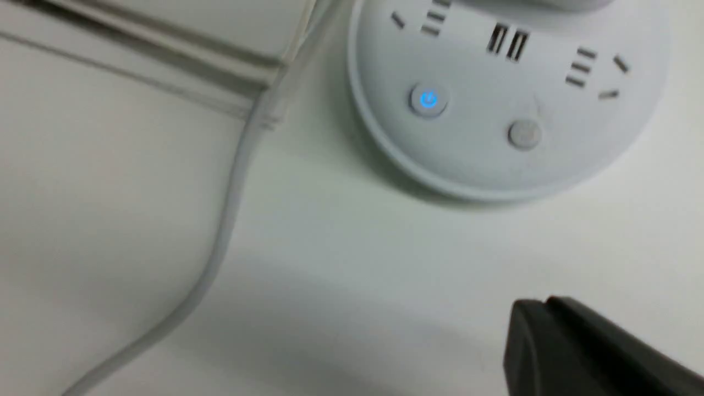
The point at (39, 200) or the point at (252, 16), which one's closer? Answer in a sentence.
It's the point at (252, 16).
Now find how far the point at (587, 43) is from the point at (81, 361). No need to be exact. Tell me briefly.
Roughly 280 mm in a straight line.
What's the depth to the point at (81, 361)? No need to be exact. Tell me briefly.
252 mm.
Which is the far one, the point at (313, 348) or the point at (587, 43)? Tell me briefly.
Looks like the point at (313, 348).
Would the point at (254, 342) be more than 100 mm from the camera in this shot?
Yes
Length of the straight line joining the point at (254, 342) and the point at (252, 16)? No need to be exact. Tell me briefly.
Straight line: 151 mm.
